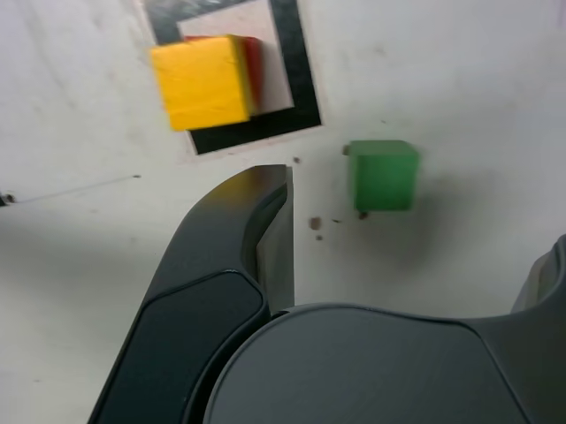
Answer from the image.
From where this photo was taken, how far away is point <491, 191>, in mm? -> 253 mm
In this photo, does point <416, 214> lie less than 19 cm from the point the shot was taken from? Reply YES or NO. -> NO
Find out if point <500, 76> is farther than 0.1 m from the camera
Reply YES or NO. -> YES
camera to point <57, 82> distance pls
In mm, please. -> 242 mm
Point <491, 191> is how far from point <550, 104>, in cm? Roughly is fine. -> 7 cm
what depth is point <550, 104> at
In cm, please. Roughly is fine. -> 22 cm
